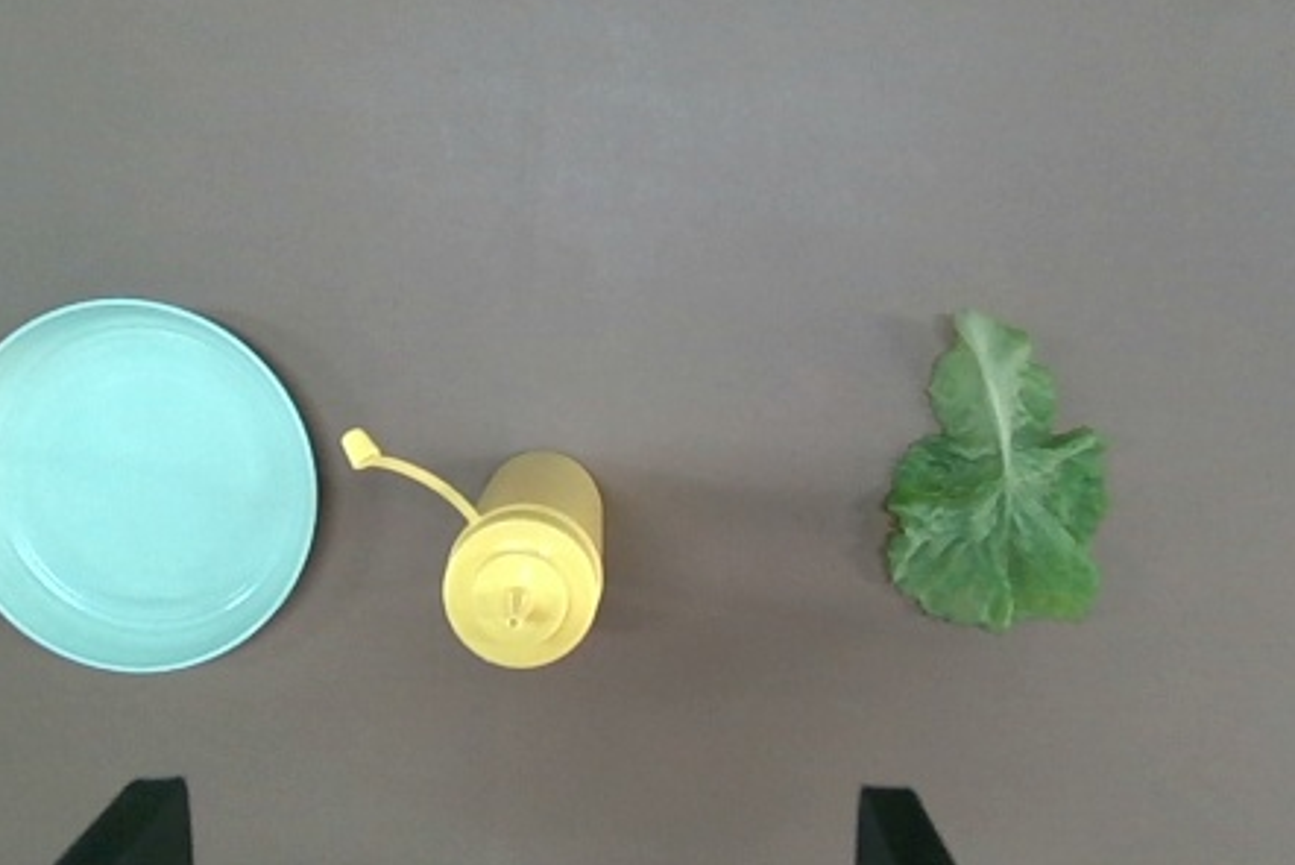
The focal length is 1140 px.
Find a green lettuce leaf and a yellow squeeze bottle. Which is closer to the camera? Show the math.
Green lettuce leaf: at (997, 499), depth ≈ 58.7 cm
Yellow squeeze bottle: at (522, 587), depth ≈ 44.1 cm
Depths: 44.1 < 58.7
Closer to the camera: yellow squeeze bottle
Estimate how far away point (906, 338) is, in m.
0.59
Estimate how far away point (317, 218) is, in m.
0.59
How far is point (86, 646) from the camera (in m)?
0.61
